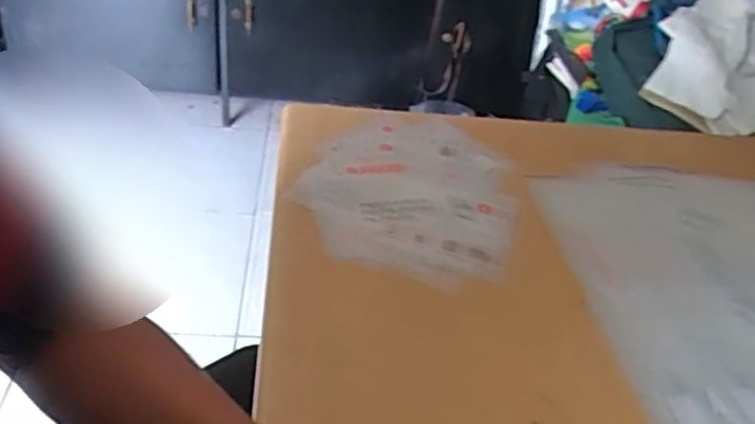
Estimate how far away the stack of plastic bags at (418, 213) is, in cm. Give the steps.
Edges: (294, 200), (516, 201)
Actual size ≈ 20.3 cm
Size in pixels = √((516 − 294)² + (201 − 200)²) = 222 px
Focal length ≈ 660 px
Depth = focal length × actual size ÷ size in pixels = 660 × 20.3 ÷ 222 = 60.4 cm
